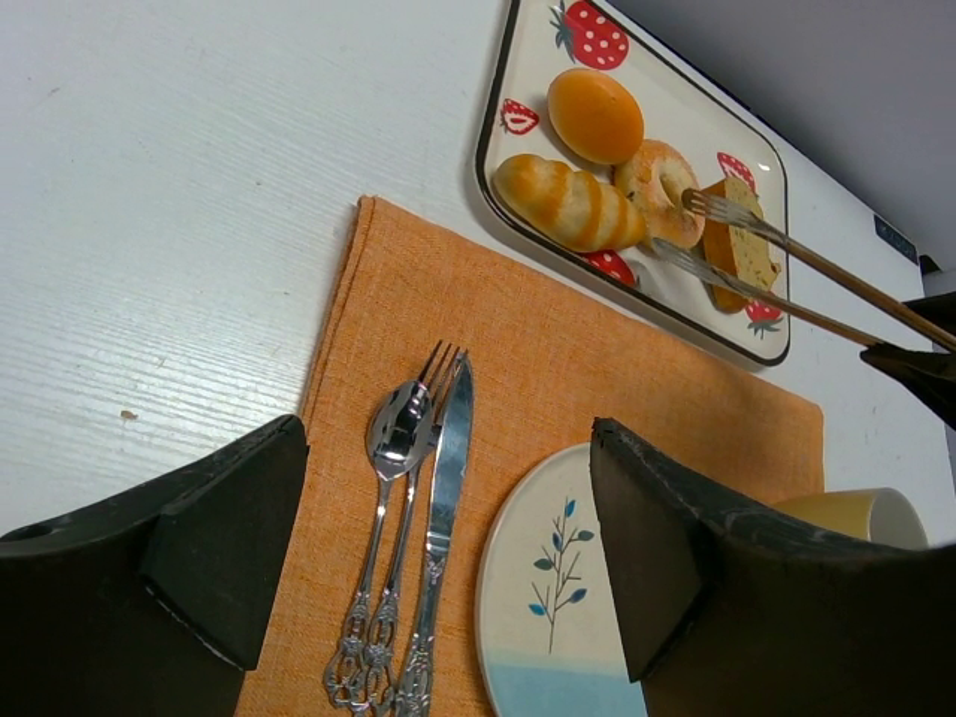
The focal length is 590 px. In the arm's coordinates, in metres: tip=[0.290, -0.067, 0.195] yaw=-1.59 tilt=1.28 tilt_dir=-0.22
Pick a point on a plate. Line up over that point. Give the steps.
Plate: at (553, 663)
Where the gripper would land: (268, 496)
Offset right in the image ≈ 0.171 m
Offset up in the image ≈ -0.087 m
Image right, in the arm's axes = (cos(yaw), sin(yaw)) = (cos(-1.59), sin(-1.59)) = (-0.019, -1.000)
Image up, in the arm's axes = (-sin(yaw), cos(yaw)) = (1.000, -0.019)
Move = offset right * image right + offset up * image up = 0.171 * (-0.019, -1.000) + (-0.087) * (1.000, -0.019) = (-0.090, -0.169) m
Goal = tip + move = (0.290, -0.067) + (-0.090, -0.169) = (0.200, -0.236) m
Length of the move = sqrt((-0.090)^2 + (-0.169)^2) = 0.191 m
Already lined up (within 0.02 m)? 0.191 >= 0.02, so no
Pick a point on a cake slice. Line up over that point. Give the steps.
Cake slice: at (735, 250)
Where the gripper would land: (268, 496)
Offset right in the image ≈ 0.362 m
Offset up in the image ≈ 0.227 m
Image right, in the arm's axes = (cos(yaw), sin(yaw)) = (cos(-1.59), sin(-1.59)) = (-0.019, -1.000)
Image up, in the arm's axes = (-sin(yaw), cos(yaw)) = (1.000, -0.019)
Move = offset right * image right + offset up * image up = 0.362 * (-0.019, -1.000) + 0.227 * (1.000, -0.019) = (0.220, -0.366) m
Goal = tip + move = (0.290, -0.067) + (0.220, -0.366) = (0.510, -0.433) m
Length of the move = sqrt(0.220^2 + (-0.366)^2) = 0.427 m
Already lined up (within 0.02 m)? 0.427 >= 0.02, so no
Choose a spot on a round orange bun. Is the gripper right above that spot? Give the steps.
Round orange bun: at (595, 115)
Where the gripper would land: (268, 496)
Offset right in the image ≈ 0.195 m
Offset up in the image ≈ 0.286 m
Image right, in the arm's axes = (cos(yaw), sin(yaw)) = (cos(-1.59), sin(-1.59)) = (-0.019, -1.000)
Image up, in the arm's axes = (-sin(yaw), cos(yaw)) = (1.000, -0.019)
Move = offset right * image right + offset up * image up = 0.195 * (-0.019, -1.000) + 0.286 * (1.000, -0.019) = (0.282, -0.200) m
Goal = tip + move = (0.290, -0.067) + (0.282, -0.200) = (0.572, -0.267) m
Length of the move = sqrt(0.282^2 + (-0.200)^2) = 0.346 m
Lined up (within 0.02 m)? 0.346 >= 0.02, so no
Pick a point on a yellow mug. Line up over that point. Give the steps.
Yellow mug: at (882, 516)
Where the gripper would land: (268, 496)
Offset right in the image ≈ 0.403 m
Offset up in the image ≈ 0.001 m
Image right, in the arm's axes = (cos(yaw), sin(yaw)) = (cos(-1.59), sin(-1.59)) = (-0.019, -1.000)
Image up, in the arm's axes = (-sin(yaw), cos(yaw)) = (1.000, -0.019)
Move = offset right * image right + offset up * image up = 0.403 * (-0.019, -1.000) + 0.001 * (1.000, -0.019) = (-0.007, -0.403) m
Goal = tip + move = (0.290, -0.067) + (-0.007, -0.403) = (0.283, -0.470) m
Length of the move = sqrt((-0.007)^2 + (-0.403)^2) = 0.403 m
Already lined up (within 0.02 m)? 0.403 >= 0.02, so no
